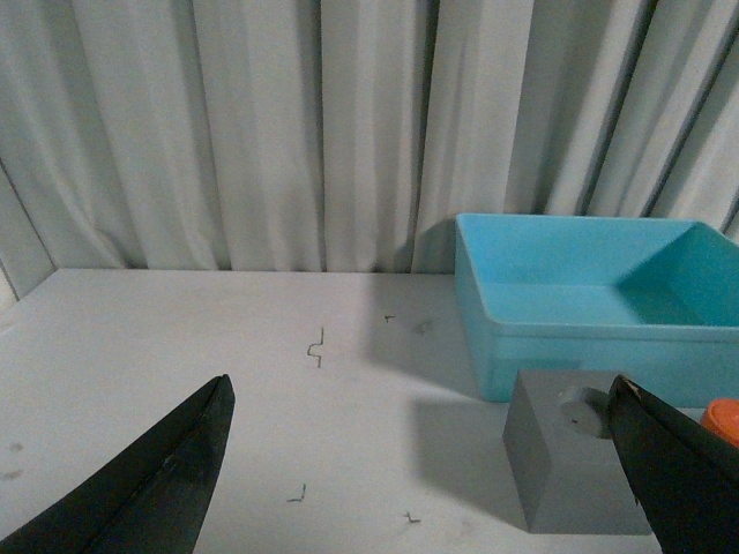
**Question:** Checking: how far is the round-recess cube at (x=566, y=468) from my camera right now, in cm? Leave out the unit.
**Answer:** 29.5

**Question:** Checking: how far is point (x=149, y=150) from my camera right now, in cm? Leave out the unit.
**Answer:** 54.3

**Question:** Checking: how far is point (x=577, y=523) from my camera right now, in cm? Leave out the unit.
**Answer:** 32.8

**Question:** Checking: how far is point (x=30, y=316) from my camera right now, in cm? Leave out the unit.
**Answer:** 56.2

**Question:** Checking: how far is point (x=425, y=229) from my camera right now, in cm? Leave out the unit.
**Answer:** 61.4

